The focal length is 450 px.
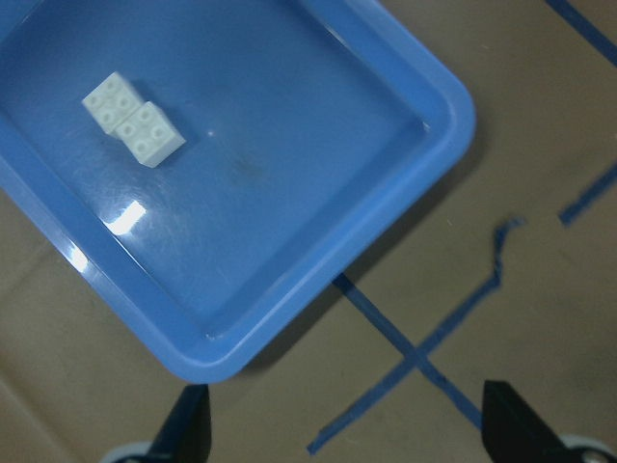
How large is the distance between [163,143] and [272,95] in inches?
3.33

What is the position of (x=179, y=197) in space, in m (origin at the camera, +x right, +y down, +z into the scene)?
(-0.099, -0.023, 0.329)

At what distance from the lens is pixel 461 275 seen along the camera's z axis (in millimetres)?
304

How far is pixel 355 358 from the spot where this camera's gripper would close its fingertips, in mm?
155

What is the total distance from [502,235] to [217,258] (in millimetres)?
200

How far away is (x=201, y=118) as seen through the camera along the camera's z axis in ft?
1.080

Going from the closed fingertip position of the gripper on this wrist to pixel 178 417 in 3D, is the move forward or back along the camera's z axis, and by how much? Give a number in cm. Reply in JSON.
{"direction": "back", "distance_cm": 3.7}

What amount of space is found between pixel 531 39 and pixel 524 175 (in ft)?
0.306

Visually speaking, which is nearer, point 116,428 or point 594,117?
point 594,117

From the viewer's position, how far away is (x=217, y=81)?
0.328 m

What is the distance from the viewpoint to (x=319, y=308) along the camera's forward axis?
0.314 m

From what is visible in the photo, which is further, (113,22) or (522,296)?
(113,22)

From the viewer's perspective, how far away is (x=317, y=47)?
1.050 feet

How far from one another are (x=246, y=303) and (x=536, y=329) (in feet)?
0.653

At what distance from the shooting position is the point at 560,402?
295 millimetres

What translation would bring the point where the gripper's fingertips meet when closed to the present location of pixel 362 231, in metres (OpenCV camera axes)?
(0.019, -0.058, 0.121)

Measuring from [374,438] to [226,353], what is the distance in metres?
0.119

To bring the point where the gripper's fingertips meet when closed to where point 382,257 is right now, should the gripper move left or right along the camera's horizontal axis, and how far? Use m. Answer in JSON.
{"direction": "right", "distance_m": 0.036}

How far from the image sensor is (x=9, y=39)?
34.9 centimetres

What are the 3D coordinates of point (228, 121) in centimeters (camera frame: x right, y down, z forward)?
(-6.3, -7.9, 32.6)

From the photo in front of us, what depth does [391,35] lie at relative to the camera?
28.3cm

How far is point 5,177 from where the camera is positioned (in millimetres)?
315

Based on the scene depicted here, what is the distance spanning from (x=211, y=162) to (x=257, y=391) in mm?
168

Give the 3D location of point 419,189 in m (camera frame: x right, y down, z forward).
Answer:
(0.065, -0.024, 0.277)

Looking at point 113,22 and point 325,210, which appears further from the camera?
point 113,22
